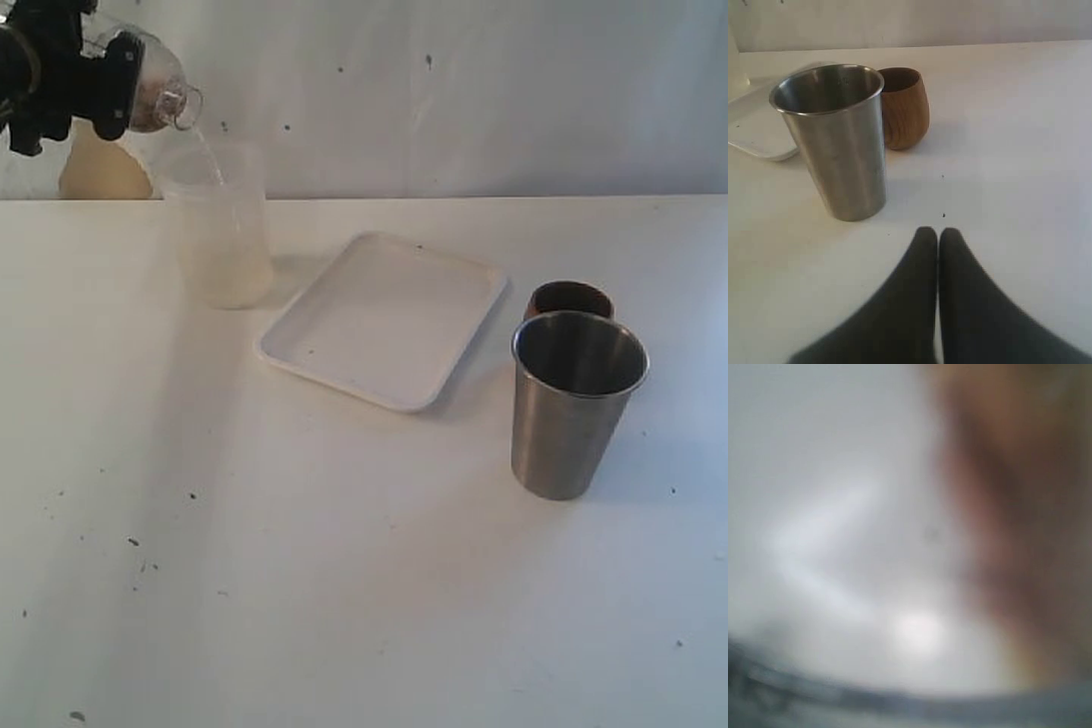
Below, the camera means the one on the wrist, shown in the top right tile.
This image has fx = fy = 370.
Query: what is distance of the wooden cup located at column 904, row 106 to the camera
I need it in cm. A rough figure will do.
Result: 39 centimeters.
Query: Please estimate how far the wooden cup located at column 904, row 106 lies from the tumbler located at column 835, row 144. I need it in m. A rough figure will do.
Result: 0.13 meters.
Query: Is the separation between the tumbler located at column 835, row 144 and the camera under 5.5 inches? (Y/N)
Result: N.
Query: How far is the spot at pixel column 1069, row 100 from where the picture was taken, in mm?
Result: 489 millimeters.
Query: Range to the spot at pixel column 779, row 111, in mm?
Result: 269 millimeters.
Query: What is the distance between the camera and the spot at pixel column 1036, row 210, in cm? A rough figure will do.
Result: 34 centimeters.
